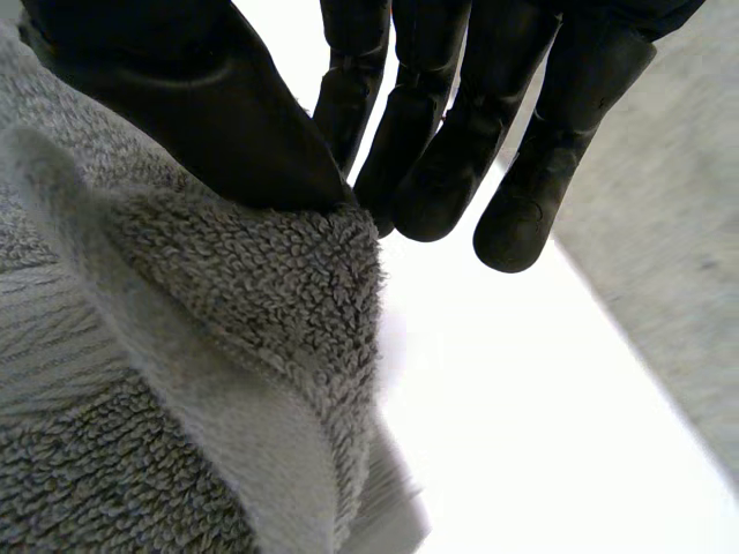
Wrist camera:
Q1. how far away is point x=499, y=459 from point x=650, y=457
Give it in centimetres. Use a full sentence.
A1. The distance from point x=650, y=457 to point x=499, y=459 is 20.6cm.

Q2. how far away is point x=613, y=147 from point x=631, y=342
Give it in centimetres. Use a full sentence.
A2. The distance from point x=631, y=342 to point x=613, y=147 is 21.6cm.

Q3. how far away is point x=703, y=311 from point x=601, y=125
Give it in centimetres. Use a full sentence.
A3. The distance from point x=601, y=125 to point x=703, y=311 is 22.1cm.

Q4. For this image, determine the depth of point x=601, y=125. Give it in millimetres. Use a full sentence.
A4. Looking through the camera, point x=601, y=125 is about 489mm away.

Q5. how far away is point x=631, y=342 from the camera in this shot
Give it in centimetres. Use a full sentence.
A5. From the viewpoint of this photo, point x=631, y=342 is 50.5cm away.

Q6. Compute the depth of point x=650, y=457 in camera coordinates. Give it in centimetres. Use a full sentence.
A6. The distance between the lens and point x=650, y=457 is 38.0cm.

